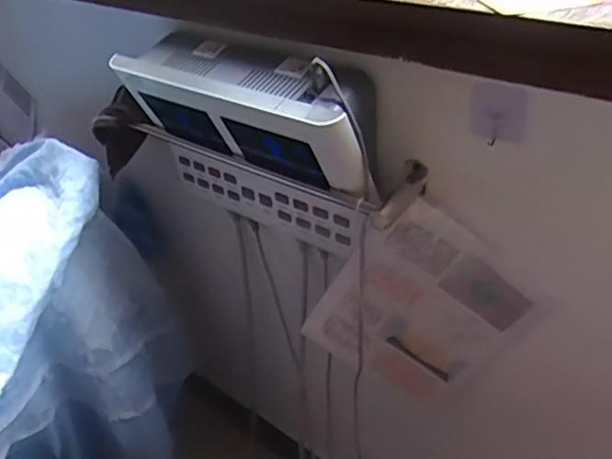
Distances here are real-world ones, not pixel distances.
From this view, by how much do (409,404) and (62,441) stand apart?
1.902 feet

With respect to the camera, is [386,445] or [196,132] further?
[386,445]

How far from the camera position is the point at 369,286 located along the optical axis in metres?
0.727

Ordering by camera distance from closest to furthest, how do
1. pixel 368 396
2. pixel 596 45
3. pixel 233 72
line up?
pixel 596 45, pixel 233 72, pixel 368 396

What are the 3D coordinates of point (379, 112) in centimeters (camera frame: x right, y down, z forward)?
(7.7, -12.4, 61.1)

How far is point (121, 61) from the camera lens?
28.76 inches

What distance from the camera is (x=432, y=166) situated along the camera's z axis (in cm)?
61.3

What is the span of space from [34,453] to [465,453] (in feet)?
2.326

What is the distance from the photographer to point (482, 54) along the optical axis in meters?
0.496

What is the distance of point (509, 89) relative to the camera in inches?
20.03

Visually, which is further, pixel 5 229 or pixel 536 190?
pixel 5 229

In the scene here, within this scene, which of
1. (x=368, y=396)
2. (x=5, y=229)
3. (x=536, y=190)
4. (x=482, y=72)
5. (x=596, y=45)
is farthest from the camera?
(x=368, y=396)

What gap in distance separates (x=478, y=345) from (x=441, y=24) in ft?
1.279

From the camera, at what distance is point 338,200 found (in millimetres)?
651

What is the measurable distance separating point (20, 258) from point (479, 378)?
23.18 inches

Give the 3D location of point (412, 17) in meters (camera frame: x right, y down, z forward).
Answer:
(0.096, -0.191, 0.522)

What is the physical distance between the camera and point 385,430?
0.843 meters

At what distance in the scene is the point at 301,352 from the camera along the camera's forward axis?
850 mm

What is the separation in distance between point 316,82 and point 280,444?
864 mm

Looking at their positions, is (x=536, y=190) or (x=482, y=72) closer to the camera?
(x=482, y=72)

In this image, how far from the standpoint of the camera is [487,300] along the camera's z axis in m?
0.667

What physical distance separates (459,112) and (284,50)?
0.213 meters

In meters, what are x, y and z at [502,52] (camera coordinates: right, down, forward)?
(0.163, -0.147, 0.482)
